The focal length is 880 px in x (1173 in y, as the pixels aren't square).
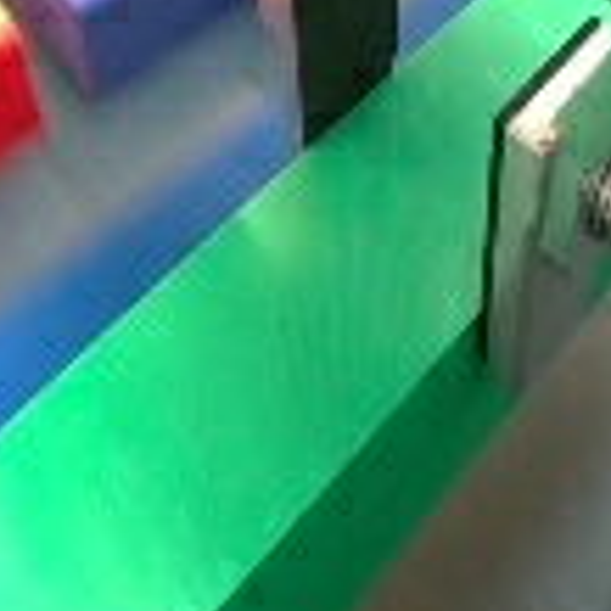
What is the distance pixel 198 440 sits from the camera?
13.3cm

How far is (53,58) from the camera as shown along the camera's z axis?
30.1 centimetres

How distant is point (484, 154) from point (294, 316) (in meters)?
0.044

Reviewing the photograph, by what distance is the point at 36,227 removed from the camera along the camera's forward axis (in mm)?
266

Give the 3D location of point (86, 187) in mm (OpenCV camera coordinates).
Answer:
(-65, -26, 272)

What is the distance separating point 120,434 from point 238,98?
168 mm

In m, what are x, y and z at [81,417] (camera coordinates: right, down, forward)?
(-0.034, 0.013, 0.136)

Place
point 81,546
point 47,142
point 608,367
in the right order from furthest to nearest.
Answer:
point 47,142 → point 608,367 → point 81,546

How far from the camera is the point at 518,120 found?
12.0cm

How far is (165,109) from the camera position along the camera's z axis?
288 mm

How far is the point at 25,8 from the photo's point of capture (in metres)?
0.309

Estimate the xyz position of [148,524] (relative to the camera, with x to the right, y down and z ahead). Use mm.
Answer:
(-22, 24, 127)

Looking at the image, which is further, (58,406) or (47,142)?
(47,142)

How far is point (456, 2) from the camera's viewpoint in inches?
9.79

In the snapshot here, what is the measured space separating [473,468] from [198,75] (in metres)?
0.138

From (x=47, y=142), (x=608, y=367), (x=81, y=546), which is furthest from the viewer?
(x=47, y=142)

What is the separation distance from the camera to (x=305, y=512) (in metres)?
0.127

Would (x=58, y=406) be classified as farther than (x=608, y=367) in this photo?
No

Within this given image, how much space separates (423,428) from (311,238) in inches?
1.24

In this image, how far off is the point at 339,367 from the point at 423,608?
0.264ft

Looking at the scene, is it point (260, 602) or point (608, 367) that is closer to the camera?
point (260, 602)

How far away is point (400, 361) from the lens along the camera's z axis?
139 millimetres

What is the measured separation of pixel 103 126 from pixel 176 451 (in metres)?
0.169
